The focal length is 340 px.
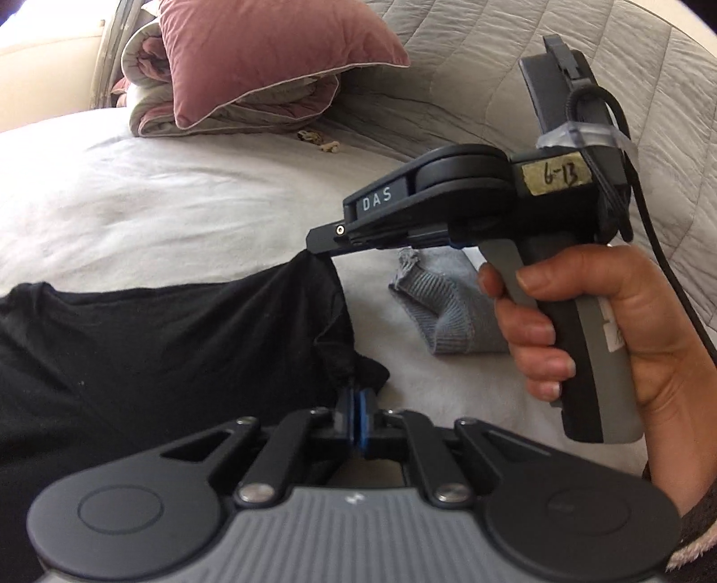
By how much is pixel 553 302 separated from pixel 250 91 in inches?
21.10

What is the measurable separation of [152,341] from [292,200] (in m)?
0.240

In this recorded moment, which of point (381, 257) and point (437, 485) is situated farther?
point (381, 257)

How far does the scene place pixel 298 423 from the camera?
0.306 feet

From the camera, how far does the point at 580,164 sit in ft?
0.304

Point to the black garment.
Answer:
(148, 354)

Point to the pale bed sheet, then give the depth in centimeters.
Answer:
(188, 211), 26.8 centimeters

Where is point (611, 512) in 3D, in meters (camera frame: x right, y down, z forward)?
(0.051, 0.039, 0.043)

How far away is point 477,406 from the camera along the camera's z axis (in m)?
0.185

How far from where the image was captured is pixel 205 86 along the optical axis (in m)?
0.395

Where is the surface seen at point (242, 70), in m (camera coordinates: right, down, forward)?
(-0.174, -0.378, 0.393)

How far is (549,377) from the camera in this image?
0.437 ft

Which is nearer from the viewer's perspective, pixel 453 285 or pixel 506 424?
pixel 506 424

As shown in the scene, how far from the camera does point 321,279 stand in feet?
0.687

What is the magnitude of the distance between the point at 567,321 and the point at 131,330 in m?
0.212

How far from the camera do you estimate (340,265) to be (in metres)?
0.263

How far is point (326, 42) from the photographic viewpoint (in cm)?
40.3

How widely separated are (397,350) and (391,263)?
0.353ft

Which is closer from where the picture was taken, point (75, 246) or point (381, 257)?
point (75, 246)
